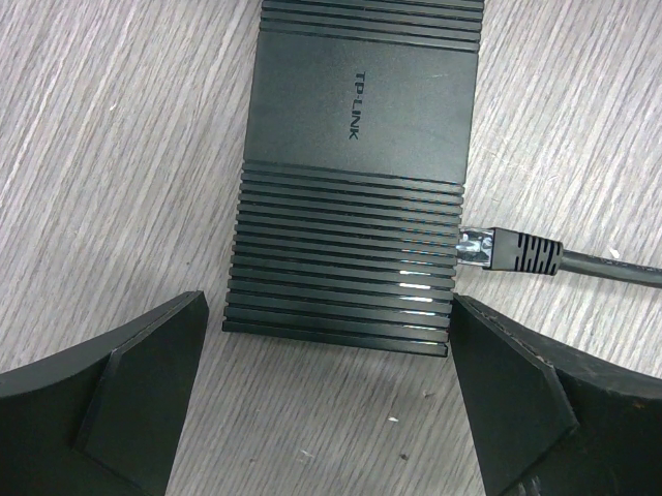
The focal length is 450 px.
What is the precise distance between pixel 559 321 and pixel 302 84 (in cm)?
11.5

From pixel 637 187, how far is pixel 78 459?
6.94 inches

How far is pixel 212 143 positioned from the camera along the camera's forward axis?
157mm

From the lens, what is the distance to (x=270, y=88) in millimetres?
129

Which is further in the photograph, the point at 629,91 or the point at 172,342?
the point at 629,91

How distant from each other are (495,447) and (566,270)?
0.07m

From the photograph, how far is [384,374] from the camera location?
153mm

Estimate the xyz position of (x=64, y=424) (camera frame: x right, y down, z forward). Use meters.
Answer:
(-0.043, 0.029, 0.072)

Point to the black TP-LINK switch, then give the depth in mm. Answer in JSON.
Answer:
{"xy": [356, 176], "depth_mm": 127}

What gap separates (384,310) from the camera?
127mm

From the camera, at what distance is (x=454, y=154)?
128 millimetres

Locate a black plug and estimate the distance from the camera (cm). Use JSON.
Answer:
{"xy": [506, 251], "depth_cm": 13.5}

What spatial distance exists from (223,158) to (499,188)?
0.10 metres

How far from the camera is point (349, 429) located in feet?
0.50

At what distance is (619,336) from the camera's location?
0.495 ft

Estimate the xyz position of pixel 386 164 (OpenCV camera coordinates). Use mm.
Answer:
(16, -24, 128)

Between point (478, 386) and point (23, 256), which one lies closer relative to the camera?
point (478, 386)

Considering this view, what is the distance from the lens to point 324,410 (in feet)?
0.50

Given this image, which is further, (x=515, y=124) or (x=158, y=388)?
(x=515, y=124)
